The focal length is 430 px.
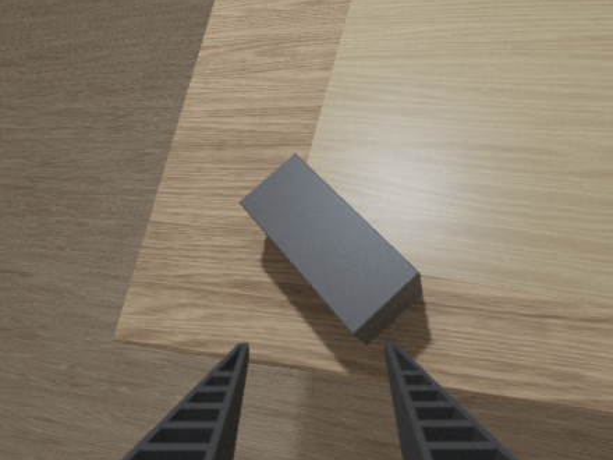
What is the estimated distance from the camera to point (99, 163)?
1432 mm

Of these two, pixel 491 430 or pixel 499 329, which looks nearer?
pixel 499 329

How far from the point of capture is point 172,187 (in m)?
0.302

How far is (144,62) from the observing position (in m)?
1.555

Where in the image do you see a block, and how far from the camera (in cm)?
[333, 248], 20.7 cm

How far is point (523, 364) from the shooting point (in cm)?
20.6

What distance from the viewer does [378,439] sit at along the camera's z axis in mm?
922

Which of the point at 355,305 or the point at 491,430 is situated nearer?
the point at 355,305

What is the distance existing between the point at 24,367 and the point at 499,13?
1416 mm

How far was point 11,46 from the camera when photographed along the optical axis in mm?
1817

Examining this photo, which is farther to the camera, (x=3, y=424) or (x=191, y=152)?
(x=3, y=424)

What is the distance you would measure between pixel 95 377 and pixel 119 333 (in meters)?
1.037

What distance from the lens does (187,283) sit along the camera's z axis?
0.891 ft

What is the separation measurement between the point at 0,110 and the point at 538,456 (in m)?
2.039

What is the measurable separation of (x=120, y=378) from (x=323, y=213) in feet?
3.649

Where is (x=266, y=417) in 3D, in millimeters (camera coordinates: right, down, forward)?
(-90, 426, 1000)

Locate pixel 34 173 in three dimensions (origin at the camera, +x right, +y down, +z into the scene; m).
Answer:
(-0.938, -0.195, 1.500)

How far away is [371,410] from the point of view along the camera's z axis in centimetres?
94.5
